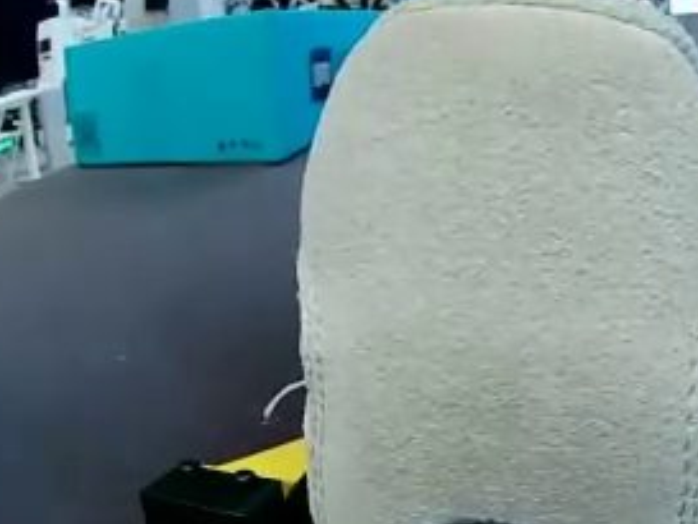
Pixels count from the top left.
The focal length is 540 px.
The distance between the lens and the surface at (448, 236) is 6.7 cm.
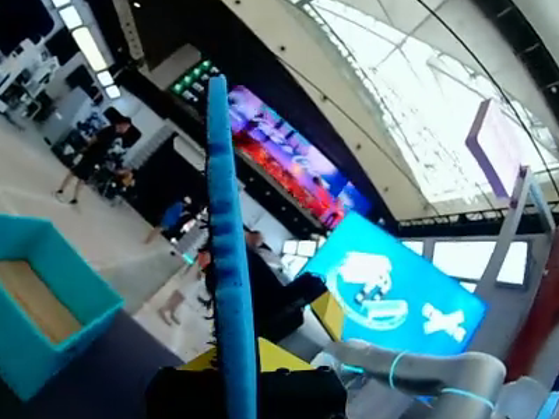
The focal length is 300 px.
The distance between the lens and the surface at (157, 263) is 532.3 cm.
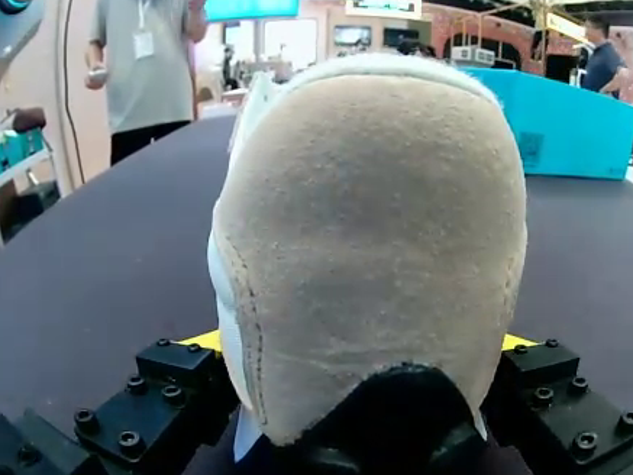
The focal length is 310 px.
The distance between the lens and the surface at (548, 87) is 27.3 cm.
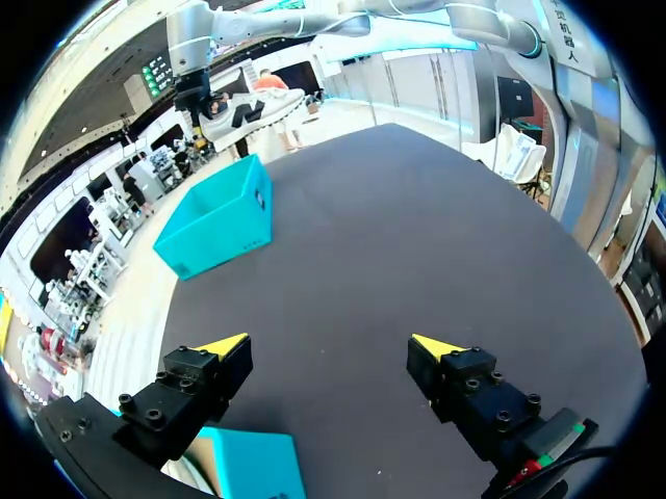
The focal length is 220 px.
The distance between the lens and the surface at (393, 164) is 61.9 cm.
